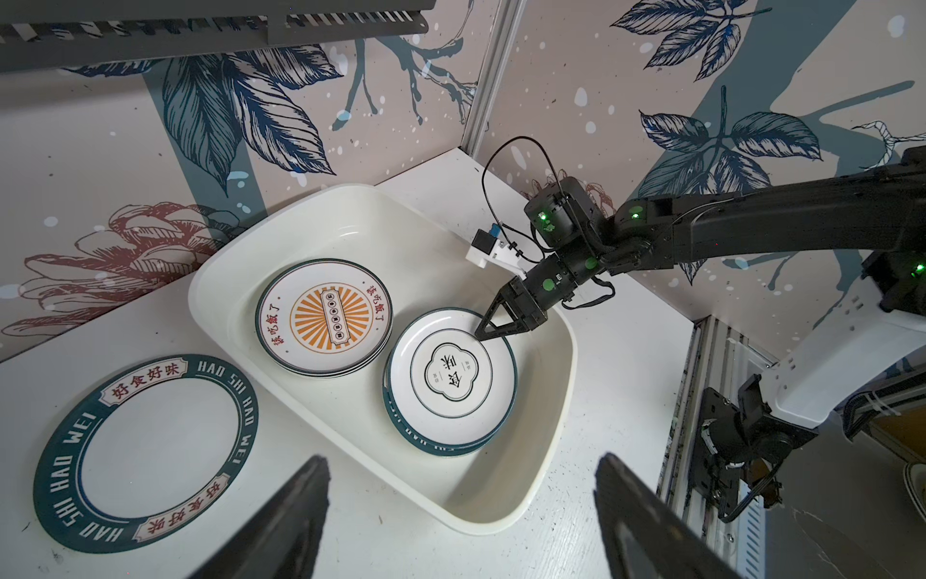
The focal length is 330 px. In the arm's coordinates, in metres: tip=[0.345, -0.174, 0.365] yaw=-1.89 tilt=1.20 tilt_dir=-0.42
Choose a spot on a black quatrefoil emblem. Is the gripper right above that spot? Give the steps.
Black quatrefoil emblem: pixel (451, 373)
Going straight down, the gripper lands at: (379, 557)
Gap right in the image ≈ 0.074 m
Gap up in the image ≈ 0.200 m
Image right, in the arm's axes = (cos(yaw), sin(yaw)) = (cos(-1.89), sin(-1.89)) = (-0.314, -0.949)
Image up, in the arm's axes = (-sin(yaw), cos(yaw)) = (0.949, -0.314)
Move = gap right × image right + gap up × image up = 0.074 × (-0.314, -0.949) + 0.200 × (0.949, -0.314) = (0.167, -0.133) m
New position = tip + move = (0.345, -0.174) + (0.167, -0.133) = (0.512, -0.307) m
Length of the move = √(0.167² + (-0.133)²) = 0.213 m
Lined up (within 0.02 m)? 0.213 ≥ 0.02, so no
